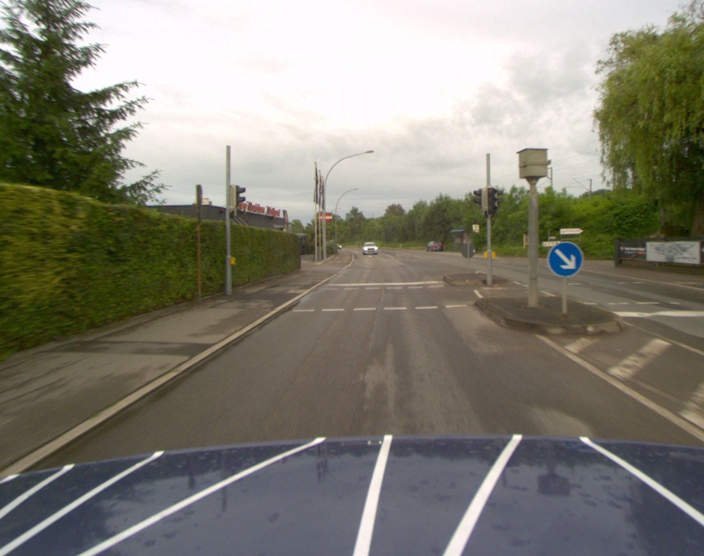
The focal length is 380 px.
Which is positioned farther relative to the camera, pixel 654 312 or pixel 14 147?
pixel 14 147

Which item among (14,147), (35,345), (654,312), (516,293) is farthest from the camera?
(516,293)

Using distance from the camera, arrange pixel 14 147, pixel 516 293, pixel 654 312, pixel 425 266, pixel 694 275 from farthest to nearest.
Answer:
pixel 425 266 → pixel 694 275 → pixel 516 293 → pixel 14 147 → pixel 654 312

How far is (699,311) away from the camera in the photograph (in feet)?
25.7

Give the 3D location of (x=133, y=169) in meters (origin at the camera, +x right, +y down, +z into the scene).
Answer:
(-5.92, -3.02, 10.96)

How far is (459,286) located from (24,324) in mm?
10347

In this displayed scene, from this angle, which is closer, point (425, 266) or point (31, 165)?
point (31, 165)

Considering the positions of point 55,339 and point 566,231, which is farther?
point 566,231

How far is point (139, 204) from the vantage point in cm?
1039

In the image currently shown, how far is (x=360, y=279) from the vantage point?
17214mm

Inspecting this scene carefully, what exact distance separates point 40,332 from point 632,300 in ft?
40.0

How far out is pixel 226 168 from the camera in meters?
10.8

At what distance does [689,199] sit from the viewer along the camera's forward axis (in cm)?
1792

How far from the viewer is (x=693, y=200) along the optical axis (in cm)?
1782

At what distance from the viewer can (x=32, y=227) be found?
5.35 meters

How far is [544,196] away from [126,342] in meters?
35.5

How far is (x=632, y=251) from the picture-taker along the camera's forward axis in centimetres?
1618

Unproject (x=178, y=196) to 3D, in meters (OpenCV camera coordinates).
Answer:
(-4.89, -2.37, 11.34)

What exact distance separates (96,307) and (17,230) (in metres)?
1.83

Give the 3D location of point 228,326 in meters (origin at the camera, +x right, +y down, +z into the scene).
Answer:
(-2.38, 0.92, 7.97)

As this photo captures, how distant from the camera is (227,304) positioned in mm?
10530

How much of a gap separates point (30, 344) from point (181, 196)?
6.62 m

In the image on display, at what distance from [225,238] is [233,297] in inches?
68.8
